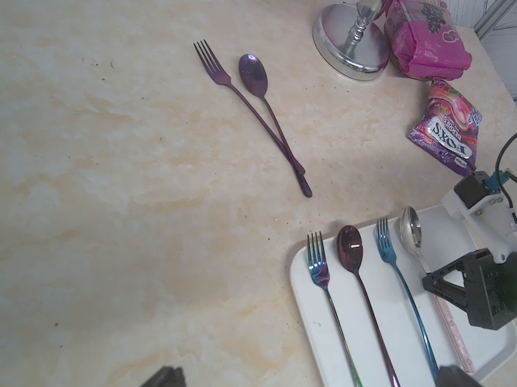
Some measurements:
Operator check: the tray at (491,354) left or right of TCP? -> Right.
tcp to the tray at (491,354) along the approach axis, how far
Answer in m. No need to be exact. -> 0.18 metres.
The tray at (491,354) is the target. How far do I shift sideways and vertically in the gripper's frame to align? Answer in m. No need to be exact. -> Right: 0.26 metres; down: 0.23 metres.
